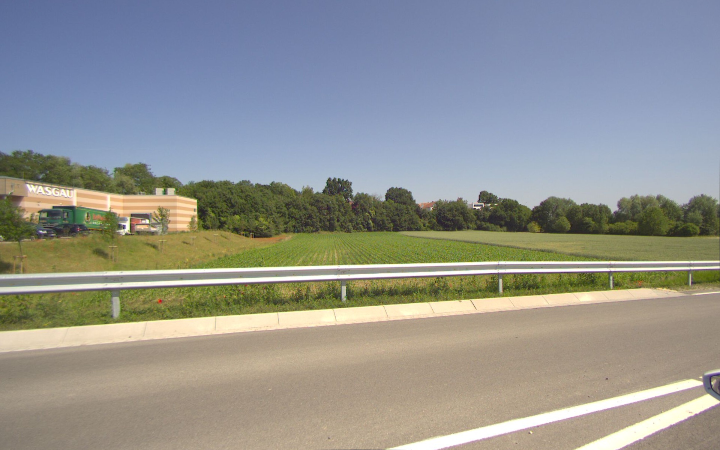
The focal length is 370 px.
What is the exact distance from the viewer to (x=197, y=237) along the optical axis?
58897 millimetres

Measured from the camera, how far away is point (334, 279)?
7799 mm

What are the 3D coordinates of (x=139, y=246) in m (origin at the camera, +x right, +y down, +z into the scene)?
(-24.52, 1.93, 40.52)

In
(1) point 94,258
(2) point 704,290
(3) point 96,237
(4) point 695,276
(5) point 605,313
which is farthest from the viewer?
(3) point 96,237

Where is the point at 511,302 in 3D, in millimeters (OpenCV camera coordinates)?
(3238, 1566, 8026)

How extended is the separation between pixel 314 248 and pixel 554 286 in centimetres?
5381

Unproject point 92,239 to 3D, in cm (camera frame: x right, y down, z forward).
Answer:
(-2577, 112, 3521)

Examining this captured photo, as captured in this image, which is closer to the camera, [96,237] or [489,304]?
[489,304]

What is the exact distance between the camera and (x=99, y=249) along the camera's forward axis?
34100mm

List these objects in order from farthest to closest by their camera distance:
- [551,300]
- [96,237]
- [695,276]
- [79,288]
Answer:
[96,237] > [695,276] > [551,300] > [79,288]

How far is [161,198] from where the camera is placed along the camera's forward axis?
65.9 metres

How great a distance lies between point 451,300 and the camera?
7.64 metres

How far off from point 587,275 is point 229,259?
38.7m

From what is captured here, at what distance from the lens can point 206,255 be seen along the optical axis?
156ft

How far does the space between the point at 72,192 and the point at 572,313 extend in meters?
64.8

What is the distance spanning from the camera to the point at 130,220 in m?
60.0

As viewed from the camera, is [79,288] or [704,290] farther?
[704,290]

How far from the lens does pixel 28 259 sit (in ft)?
85.1

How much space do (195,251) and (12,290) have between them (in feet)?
154

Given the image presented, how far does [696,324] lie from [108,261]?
38488 mm

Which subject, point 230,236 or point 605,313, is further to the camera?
point 230,236

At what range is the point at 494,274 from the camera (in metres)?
9.00

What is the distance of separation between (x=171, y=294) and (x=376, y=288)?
19.4 meters
